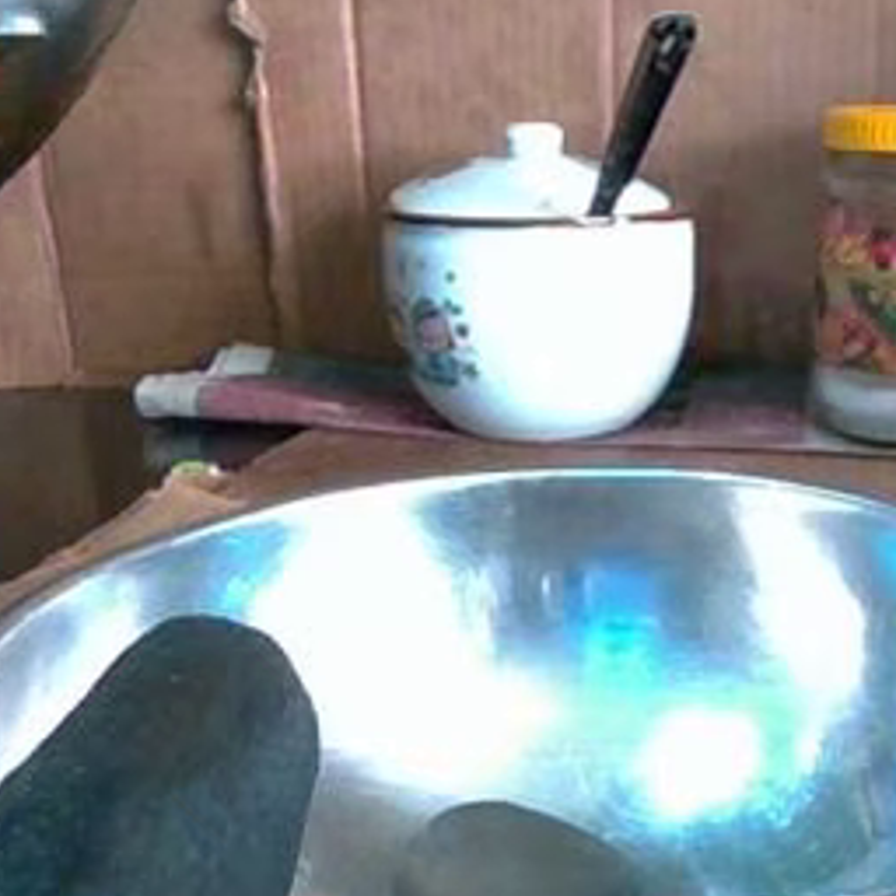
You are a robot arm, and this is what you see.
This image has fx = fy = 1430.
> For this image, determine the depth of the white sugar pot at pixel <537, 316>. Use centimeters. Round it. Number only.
50
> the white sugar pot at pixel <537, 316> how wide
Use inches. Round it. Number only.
4
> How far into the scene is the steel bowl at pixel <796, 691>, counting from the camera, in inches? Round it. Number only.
9
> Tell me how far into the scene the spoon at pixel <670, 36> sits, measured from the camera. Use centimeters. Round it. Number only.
42
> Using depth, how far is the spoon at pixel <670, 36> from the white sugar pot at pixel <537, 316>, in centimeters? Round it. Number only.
11
